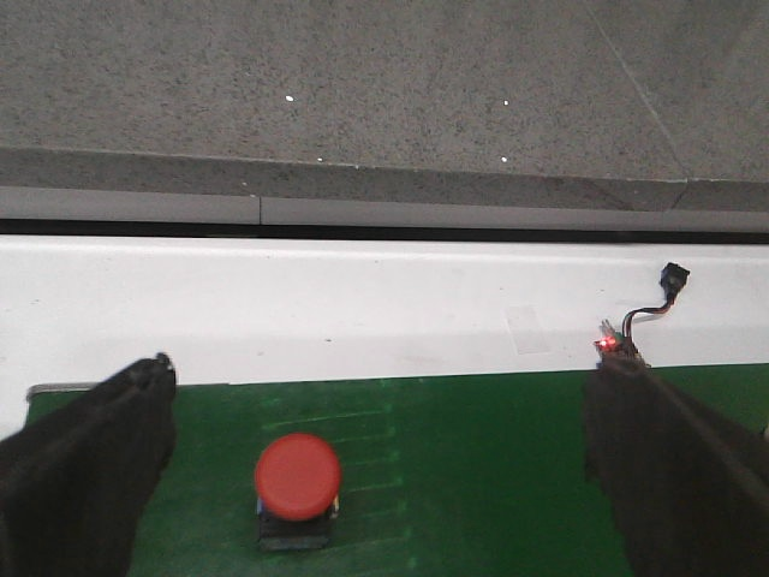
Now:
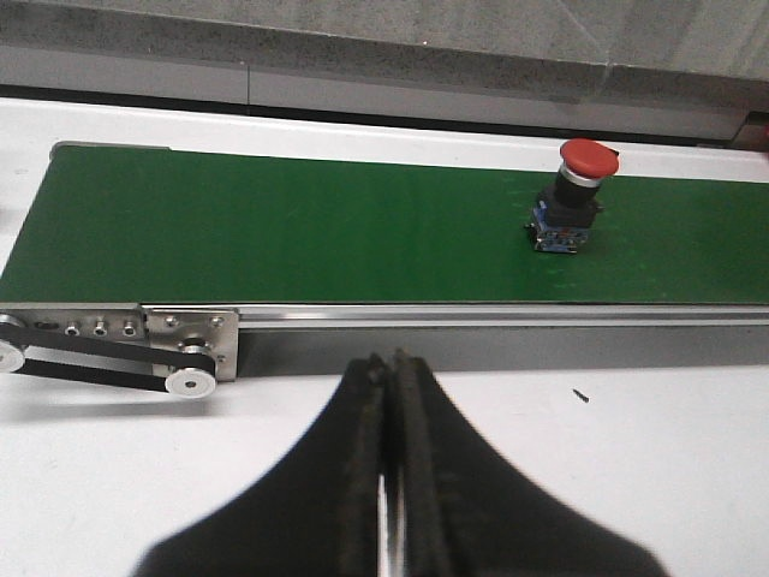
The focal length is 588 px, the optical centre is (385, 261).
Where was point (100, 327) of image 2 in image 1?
out of view
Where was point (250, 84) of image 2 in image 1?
[263, 209]
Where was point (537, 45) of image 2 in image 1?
[604, 155]
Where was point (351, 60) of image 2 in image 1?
[382, 188]
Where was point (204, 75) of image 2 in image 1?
[208, 203]
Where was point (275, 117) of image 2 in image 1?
[291, 235]
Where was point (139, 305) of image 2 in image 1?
out of view
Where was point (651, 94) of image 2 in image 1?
[734, 205]
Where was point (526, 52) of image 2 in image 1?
[592, 170]
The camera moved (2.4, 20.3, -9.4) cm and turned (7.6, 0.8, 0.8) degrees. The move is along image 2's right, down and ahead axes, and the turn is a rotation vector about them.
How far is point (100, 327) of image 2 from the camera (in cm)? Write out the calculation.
Same point in image 1: out of view, so can't triangulate
Depth ≈ 32.1 cm
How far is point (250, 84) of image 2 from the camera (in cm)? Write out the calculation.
Same point in image 1: (263, 209)
Lens distortion: small
Corrected for the turn = (263, 209) rotated by (-7.6, -0.8, -0.8) degrees = (255, 289)
Disparity in y = 289 − 84 = 205 px
Pixels from centre = 289 − 261 = 28 px
Depth = (focal length × move down − pixels from centre × move ahead) / disparity = (588 × 20.3 − 28 × (-9.4)) / 205 = (11936.4 − (-263.2)) / 205 = 12199.6 / 205 = 59.5 cm
